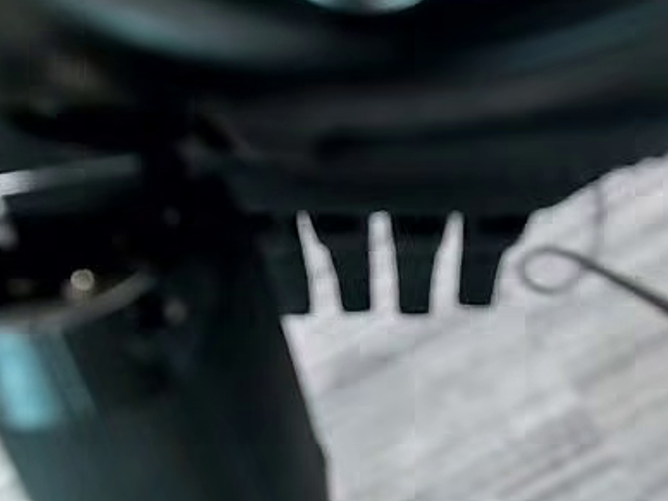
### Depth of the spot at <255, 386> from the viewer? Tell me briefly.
The spot at <255, 386> is at a depth of 7.1 cm.

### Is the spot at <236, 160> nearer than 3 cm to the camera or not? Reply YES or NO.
NO

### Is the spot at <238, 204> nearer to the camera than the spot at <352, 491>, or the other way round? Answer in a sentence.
Between the spot at <352, 491> and the spot at <238, 204>, the one more in the foreground is the spot at <238, 204>.

